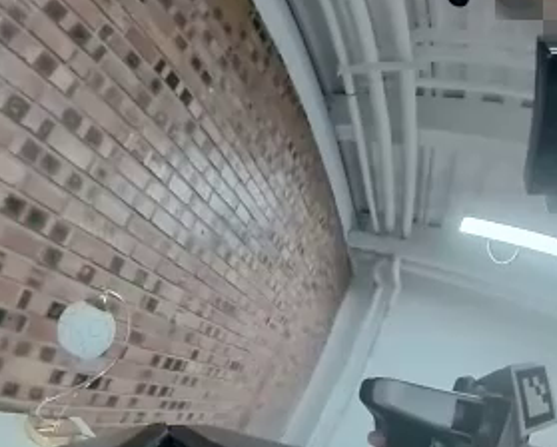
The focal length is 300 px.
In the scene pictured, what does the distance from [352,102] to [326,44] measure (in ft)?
1.977

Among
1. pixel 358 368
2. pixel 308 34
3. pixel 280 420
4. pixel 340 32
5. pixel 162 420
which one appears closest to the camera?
pixel 162 420

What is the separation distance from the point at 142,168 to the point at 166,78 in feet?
0.920

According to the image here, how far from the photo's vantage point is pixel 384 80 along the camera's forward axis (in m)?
1.635

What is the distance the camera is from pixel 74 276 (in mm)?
615

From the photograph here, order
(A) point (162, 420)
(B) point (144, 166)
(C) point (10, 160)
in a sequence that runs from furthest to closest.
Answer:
(A) point (162, 420)
(B) point (144, 166)
(C) point (10, 160)

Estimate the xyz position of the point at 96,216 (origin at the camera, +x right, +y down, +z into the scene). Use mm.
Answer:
(-444, -29, 658)

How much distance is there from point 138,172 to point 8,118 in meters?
0.369

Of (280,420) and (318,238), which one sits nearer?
(318,238)

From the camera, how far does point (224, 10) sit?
1.005 m

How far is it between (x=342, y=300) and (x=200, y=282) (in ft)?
8.944

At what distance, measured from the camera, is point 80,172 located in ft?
1.983

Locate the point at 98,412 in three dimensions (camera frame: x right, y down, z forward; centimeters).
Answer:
(-53.6, 60.8, 71.8)

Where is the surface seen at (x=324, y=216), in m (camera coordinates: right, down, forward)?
(0.331, -0.052, 2.281)

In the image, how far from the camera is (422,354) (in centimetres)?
297.0

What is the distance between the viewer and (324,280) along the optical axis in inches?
103.37

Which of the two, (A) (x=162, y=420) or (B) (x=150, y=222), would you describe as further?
(A) (x=162, y=420)

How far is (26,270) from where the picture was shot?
499 mm

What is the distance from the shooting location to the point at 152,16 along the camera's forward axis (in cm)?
73.2

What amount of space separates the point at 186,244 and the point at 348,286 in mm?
2977

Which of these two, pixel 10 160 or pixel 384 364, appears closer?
pixel 10 160

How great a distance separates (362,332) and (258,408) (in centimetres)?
156.2

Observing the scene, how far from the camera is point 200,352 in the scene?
3.844 feet
